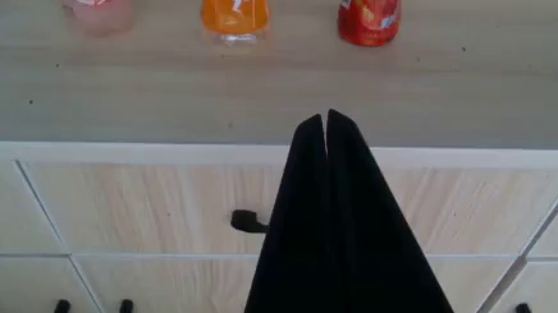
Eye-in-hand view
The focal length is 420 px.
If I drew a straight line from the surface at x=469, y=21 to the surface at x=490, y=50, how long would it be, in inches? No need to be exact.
2 inches
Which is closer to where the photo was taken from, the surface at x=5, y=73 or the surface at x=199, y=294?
the surface at x=5, y=73
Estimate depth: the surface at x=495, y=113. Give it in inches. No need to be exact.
13 inches
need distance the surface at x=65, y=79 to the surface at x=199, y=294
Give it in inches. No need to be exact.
9 inches
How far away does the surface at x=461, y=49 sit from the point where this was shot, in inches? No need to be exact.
15 inches
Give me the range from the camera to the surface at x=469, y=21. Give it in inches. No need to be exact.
17 inches
